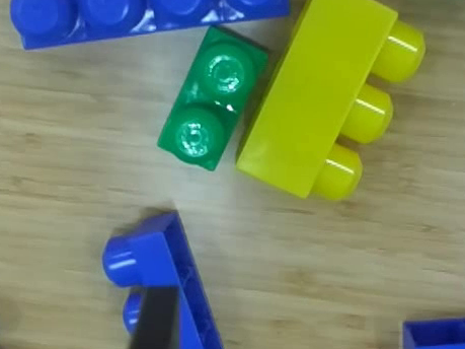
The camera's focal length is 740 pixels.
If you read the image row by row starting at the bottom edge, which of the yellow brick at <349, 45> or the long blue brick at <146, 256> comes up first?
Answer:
the long blue brick
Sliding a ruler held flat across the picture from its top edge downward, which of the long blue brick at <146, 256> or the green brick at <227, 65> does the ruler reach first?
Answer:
the green brick
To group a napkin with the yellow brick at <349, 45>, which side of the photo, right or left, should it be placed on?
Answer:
right
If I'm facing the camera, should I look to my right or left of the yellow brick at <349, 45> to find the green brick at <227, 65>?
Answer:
right
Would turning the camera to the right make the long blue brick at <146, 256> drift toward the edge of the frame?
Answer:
yes
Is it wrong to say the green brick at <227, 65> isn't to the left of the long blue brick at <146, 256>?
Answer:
no
